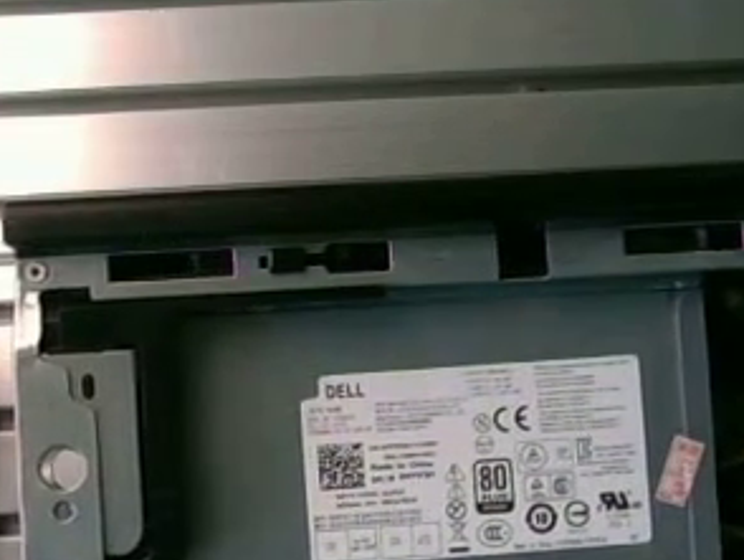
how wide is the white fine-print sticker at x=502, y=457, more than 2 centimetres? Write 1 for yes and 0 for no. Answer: 1
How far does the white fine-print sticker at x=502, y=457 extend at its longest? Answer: 7.6 centimetres
